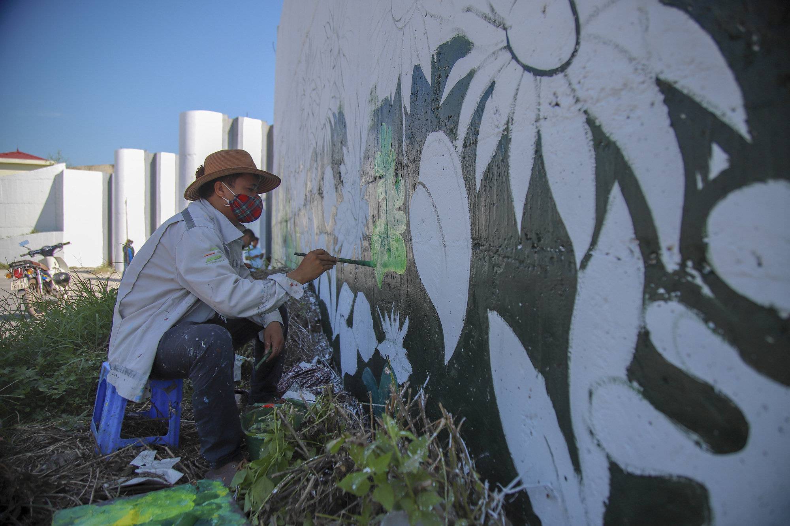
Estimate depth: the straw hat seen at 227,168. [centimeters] 203.5 centimeters
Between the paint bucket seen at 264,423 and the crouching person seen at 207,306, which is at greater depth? the crouching person
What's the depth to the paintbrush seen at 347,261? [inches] 77.7 inches
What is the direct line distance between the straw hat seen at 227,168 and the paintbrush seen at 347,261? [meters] 0.608 meters
